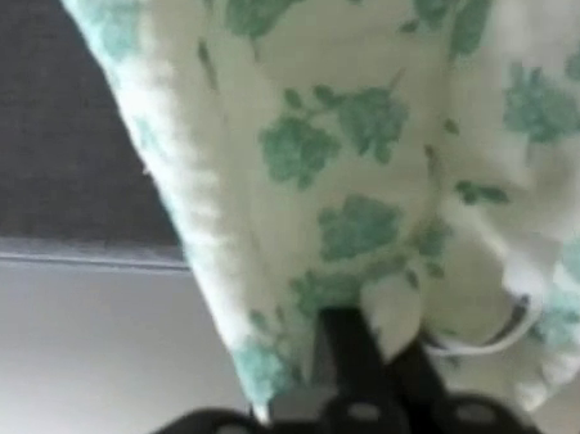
how far the surface at (359, 209) from the surface at (304, 184)
(in centimeters) My estimate is 1.1cm.
How far is the surface at (299, 328) from where the picture was taken? (in centimeters) I'd say 16.6cm.
Can you tell if the surface at (19, 358) is closer to the camera than the surface at (359, 209)? True or false? false
